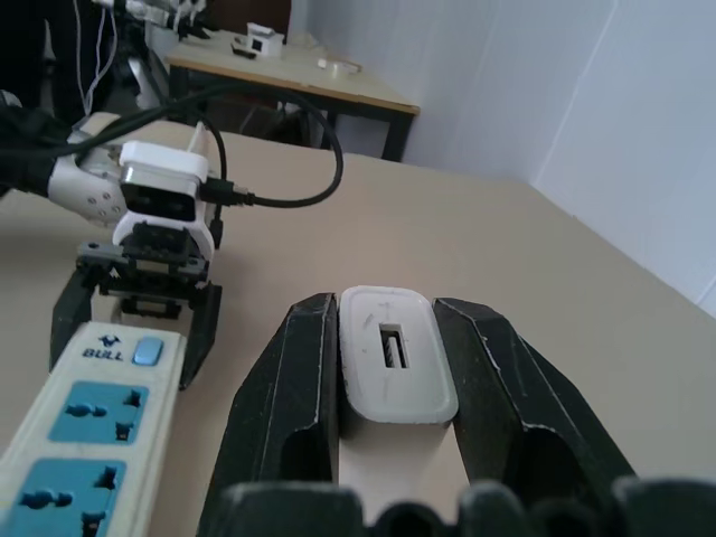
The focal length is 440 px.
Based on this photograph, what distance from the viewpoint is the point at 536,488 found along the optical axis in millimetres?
62

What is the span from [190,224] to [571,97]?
29.18 inches

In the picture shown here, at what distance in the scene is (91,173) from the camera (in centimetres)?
30.5

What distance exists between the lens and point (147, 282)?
289mm

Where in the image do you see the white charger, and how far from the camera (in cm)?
(394,364), 8.4 cm

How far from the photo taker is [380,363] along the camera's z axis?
83 millimetres

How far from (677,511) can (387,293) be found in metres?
0.06

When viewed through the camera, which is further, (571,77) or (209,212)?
(571,77)

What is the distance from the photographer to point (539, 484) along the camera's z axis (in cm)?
6.1

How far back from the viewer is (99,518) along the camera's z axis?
0.17 m

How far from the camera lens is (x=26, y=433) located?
0.604ft

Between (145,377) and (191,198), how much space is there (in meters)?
0.11

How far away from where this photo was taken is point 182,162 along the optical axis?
10.41 inches

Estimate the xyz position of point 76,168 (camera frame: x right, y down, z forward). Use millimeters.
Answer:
(-192, -69, 304)

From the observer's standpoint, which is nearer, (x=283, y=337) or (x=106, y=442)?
(x=283, y=337)

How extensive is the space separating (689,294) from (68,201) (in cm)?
68.3

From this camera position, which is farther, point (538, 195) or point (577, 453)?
point (538, 195)

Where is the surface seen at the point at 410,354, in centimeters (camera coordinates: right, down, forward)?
(1.1, 1.7, 8.6)
